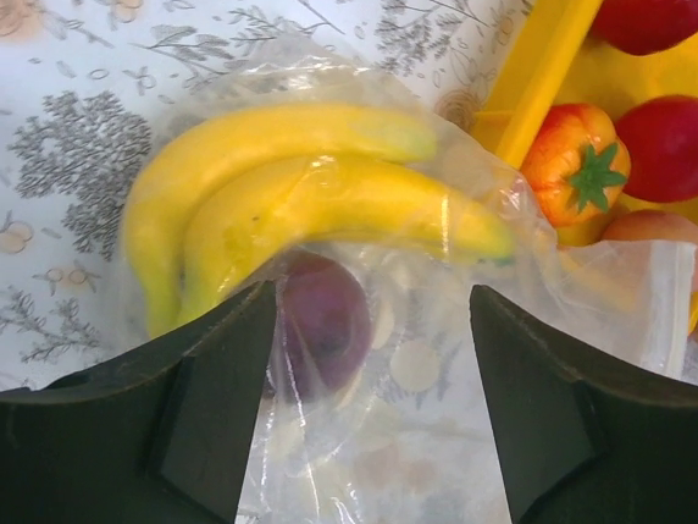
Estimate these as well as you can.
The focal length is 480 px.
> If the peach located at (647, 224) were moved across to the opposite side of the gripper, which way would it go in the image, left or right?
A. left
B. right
A
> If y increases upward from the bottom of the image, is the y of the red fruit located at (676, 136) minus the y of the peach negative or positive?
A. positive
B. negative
A
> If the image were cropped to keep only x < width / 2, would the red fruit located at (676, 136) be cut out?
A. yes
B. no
A
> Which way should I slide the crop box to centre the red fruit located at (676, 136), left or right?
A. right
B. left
A
